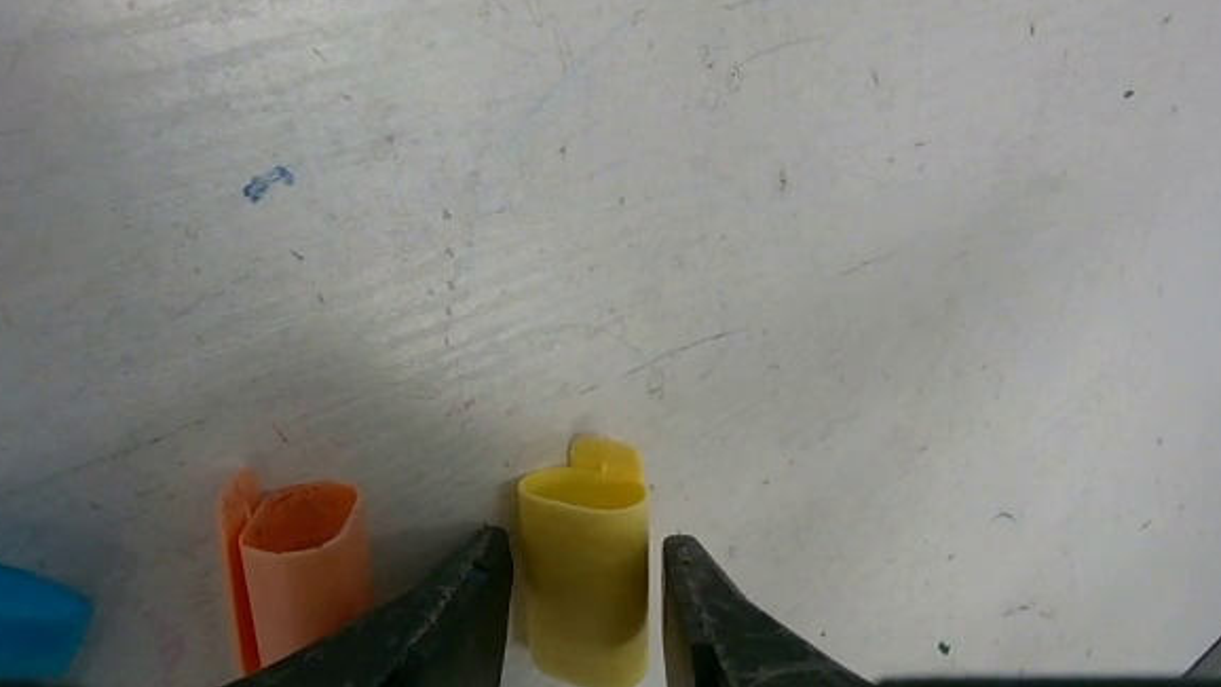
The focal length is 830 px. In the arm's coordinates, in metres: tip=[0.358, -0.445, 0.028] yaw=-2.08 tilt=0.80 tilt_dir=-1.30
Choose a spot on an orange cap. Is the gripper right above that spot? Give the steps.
Orange cap: pixel (298, 567)
Spot straight below the gripper: (582, 551)
Error right in the image ≈ -0.050 m
Error up in the image ≈ 0.016 m
Image right, in the arm's axes = (cos(yaw), sin(yaw)) = (cos(-2.08), sin(-2.08)) = (-0.487, -0.873)
Image up, in the arm's axes = (-sin(yaw), cos(yaw)) = (0.873, -0.487)
Move = error right · image right + error up · image up = -0.050 · (-0.487, -0.873) + 0.016 · (0.873, -0.487) = (0.038, 0.036) m
Target = tip + move = (0.358, -0.445) + (0.038, 0.036) = (0.396, -0.409) m
Length of the move = √(0.038² + 0.036²) = 0.052 m
Lined up (within 0.02 m)? 0.052 ≥ 0.02, so no
